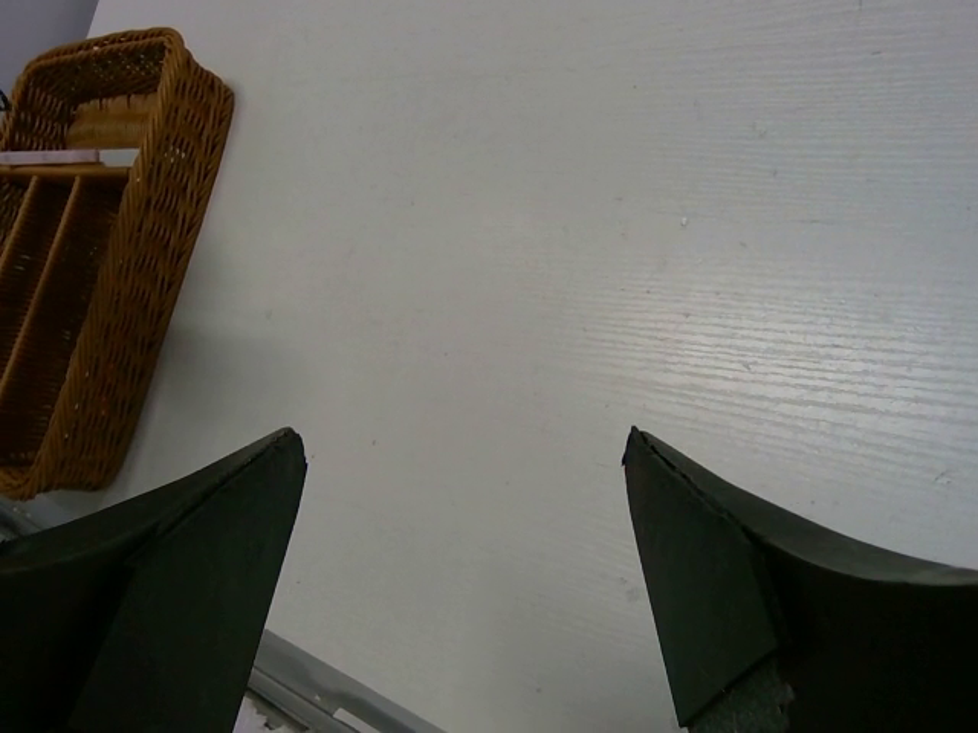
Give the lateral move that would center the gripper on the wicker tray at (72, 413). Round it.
31 cm to the left
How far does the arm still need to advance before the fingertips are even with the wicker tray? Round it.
18 cm
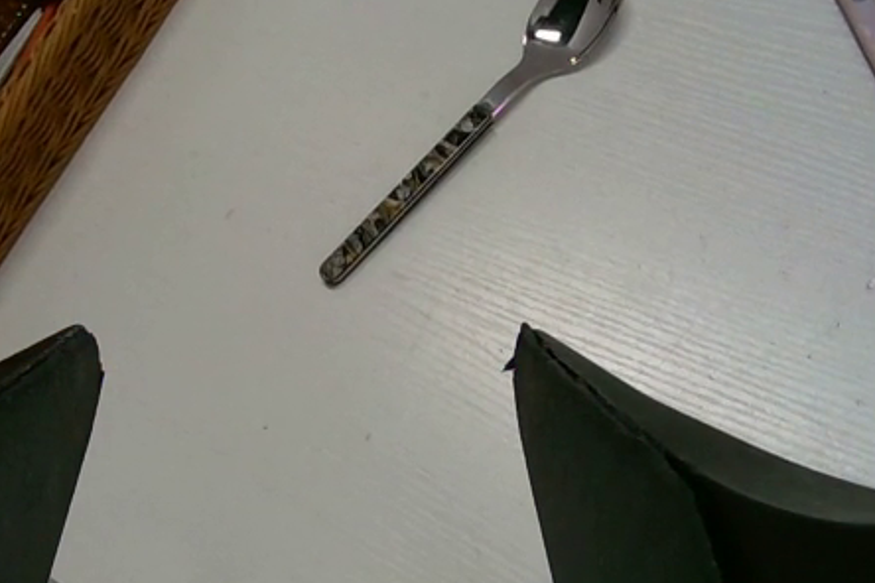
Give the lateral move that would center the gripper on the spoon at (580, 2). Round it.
12 cm to the right
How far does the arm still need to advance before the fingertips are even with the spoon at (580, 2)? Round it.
25 cm
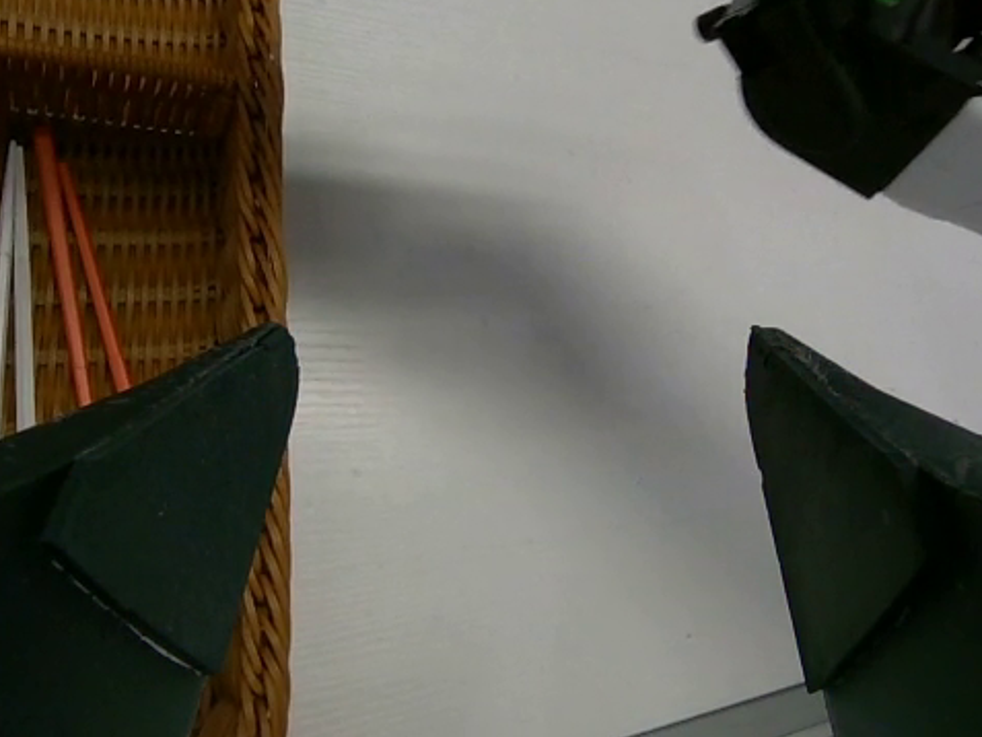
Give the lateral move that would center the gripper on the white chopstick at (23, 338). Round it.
19 cm to the left
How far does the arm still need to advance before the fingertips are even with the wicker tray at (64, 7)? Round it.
23 cm
